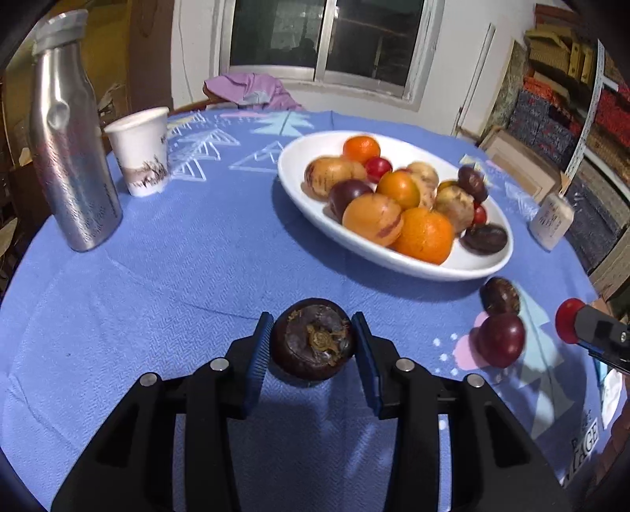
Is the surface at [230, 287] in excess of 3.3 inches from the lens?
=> Yes.
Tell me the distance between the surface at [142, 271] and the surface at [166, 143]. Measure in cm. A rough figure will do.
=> Approx. 14 centimeters.
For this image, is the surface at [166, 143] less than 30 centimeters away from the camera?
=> Yes.
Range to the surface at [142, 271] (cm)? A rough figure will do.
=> Approx. 15 centimeters.
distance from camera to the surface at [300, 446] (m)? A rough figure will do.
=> Approx. 0.09 meters.
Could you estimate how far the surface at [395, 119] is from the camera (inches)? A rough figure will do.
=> Approx. 46 inches.
